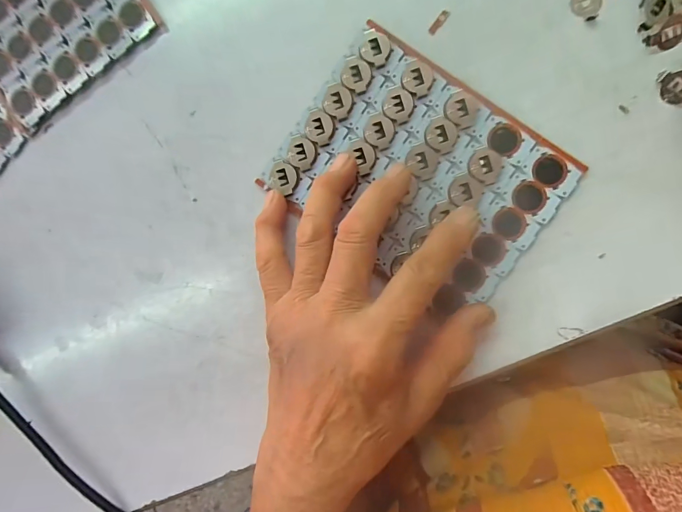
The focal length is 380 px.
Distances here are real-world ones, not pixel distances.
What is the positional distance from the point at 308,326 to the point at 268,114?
0.437 feet

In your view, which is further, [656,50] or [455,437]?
[455,437]

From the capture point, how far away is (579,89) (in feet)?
0.692

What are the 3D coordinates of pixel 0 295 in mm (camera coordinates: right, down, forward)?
(-242, 28, 268)

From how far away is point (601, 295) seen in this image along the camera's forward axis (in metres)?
0.210

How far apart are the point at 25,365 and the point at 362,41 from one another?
0.312m

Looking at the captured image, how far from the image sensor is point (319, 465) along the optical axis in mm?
181

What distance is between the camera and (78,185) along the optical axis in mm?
248

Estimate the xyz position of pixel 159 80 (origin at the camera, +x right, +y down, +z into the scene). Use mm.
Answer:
(-115, -111, 239)

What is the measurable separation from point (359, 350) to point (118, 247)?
7.13 inches

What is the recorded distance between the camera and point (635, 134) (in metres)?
0.208

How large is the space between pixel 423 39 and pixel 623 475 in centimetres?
25.8

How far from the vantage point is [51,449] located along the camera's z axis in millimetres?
245

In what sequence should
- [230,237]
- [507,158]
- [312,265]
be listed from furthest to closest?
[230,237] → [507,158] → [312,265]

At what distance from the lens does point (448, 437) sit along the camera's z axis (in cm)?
25.7

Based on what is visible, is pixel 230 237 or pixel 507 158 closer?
pixel 507 158

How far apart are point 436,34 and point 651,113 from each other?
12.6cm

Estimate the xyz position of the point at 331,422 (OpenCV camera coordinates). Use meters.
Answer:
(-0.004, 0.079, 0.178)

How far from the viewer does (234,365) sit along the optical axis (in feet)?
0.766

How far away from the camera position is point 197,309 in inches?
9.32

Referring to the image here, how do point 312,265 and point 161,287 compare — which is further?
point 161,287

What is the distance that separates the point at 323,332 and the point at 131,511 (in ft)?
0.620

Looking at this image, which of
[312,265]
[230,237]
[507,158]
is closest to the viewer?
[312,265]
